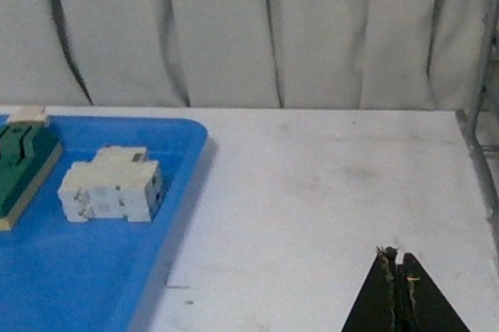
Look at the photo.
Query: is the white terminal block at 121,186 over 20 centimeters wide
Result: No.
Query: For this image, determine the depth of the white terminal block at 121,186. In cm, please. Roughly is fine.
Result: I'd estimate 50 centimeters.
